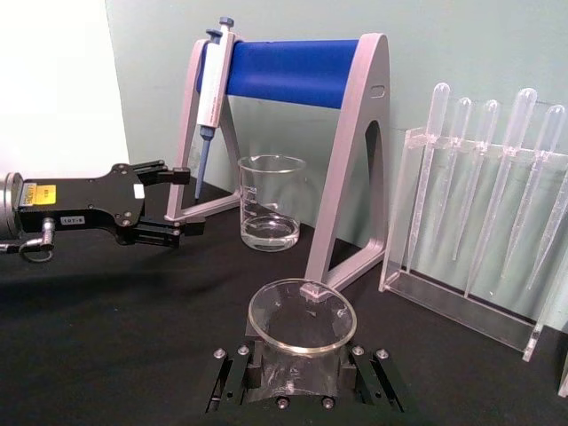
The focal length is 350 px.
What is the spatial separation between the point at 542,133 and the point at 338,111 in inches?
9.91

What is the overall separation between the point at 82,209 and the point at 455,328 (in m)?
0.369

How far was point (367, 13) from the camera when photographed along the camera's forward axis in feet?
1.353

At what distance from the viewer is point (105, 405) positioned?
10.31 inches

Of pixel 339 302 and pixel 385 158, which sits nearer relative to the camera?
pixel 339 302

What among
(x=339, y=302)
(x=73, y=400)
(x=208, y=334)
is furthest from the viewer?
(x=208, y=334)

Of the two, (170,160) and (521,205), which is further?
(170,160)

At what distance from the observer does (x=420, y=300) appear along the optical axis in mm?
389

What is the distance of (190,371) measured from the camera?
0.294 meters

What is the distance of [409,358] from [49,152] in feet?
3.169

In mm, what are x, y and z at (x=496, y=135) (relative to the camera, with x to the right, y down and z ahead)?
(196, -71, 316)

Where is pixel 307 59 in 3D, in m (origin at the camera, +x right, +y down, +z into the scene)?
(0.028, -0.166, 0.376)

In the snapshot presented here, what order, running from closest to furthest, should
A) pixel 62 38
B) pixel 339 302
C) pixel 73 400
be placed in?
1. pixel 339 302
2. pixel 73 400
3. pixel 62 38

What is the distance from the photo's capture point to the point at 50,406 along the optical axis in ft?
0.850

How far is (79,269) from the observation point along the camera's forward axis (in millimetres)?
427

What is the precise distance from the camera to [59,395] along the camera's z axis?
0.269 metres

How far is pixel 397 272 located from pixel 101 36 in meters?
0.915

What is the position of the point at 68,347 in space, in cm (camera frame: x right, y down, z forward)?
(-19.3, 12.2, 31.4)

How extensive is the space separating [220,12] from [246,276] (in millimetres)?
454

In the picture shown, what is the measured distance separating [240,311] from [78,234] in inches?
11.81

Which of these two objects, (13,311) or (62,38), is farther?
(62,38)

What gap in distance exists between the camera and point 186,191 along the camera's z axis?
0.667 meters

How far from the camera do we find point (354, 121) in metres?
0.335
